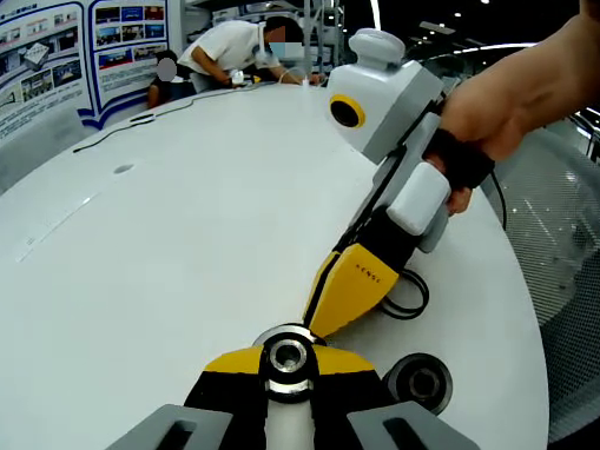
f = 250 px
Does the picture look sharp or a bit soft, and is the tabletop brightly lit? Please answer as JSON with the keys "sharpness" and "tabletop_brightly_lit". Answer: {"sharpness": "a bit soft", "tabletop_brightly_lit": true}
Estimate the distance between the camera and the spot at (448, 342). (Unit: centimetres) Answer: 13.9 centimeters
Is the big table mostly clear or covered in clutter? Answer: The table is mostly clear, with only a few items on it.
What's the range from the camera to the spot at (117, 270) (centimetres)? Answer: 17.9 centimeters
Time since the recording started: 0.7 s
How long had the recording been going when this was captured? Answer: The recording had been going for 0.7 s.
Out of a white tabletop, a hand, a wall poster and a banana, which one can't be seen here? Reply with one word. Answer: Banana
